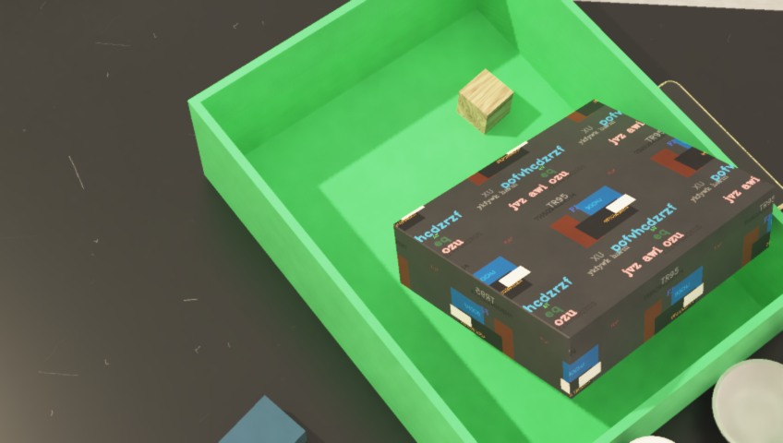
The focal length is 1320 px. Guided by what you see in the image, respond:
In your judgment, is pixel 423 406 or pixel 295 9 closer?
pixel 423 406

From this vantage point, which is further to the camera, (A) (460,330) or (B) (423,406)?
(A) (460,330)

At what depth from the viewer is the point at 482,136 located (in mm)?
1141

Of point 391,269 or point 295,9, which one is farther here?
point 295,9

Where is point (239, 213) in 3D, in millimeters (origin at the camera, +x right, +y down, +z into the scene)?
(-126, -7, 1092)

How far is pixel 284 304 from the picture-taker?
107.1 cm

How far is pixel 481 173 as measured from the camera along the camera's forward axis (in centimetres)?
99.9

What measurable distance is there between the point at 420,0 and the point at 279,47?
0.148 metres

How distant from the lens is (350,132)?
1.140 metres

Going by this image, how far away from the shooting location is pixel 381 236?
1.096m

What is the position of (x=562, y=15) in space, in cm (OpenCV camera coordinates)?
(14.0, -16.8, 107.5)

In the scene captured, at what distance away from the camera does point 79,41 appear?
1.179m

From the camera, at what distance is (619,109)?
1086 millimetres

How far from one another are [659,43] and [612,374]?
12.75 inches

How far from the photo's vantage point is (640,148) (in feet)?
3.297

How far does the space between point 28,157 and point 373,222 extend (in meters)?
0.302

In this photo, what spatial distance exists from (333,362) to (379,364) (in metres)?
0.079
